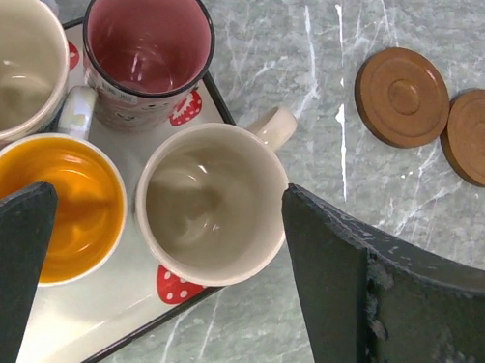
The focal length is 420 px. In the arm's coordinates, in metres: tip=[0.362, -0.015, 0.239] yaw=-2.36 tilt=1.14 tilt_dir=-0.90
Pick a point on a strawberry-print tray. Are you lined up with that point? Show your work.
Strawberry-print tray: at (92, 314)
Where the gripper would land if lowered vertically: (137, 208)
Error right in the picture ≈ -0.017 m
Error up in the picture ≈ -0.076 m
Picture right, in the arm's axes = (cos(yaw), sin(yaw)) = (cos(-2.36), sin(-2.36)) = (-0.710, -0.704)
Picture up, in the arm's axes = (-sin(yaw), cos(yaw)) = (0.704, -0.710)
Move = error right * picture right + error up * picture up = -0.017 * (-0.710, -0.704) + (-0.076) * (0.704, -0.710) = (-0.041, 0.066) m
Target = tip + move = (0.362, -0.015) + (-0.041, 0.066) = (0.321, 0.051) m
Length of the move = sqrt((-0.041)^2 + 0.066^2) = 0.078 m
Lined up (within 0.02 m)? 0.078 >= 0.02, so no
